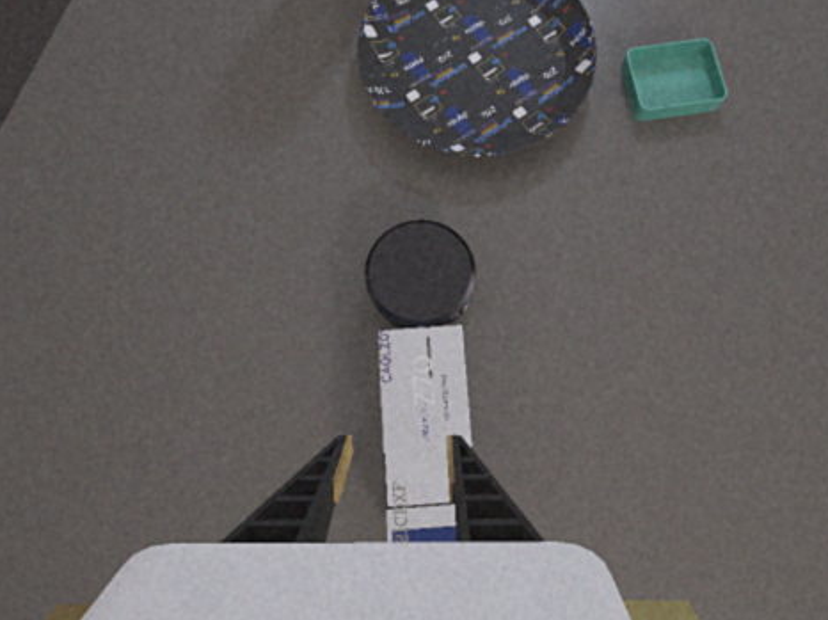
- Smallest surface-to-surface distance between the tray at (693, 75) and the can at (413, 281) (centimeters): 19.7
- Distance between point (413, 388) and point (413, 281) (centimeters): 8.3
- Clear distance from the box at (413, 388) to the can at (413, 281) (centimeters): 0.5
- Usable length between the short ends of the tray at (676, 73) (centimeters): 7.4
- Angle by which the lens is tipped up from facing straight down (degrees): 13
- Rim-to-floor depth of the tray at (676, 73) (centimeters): 1.5
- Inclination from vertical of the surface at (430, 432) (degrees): 90
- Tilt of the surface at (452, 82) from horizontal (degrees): 0
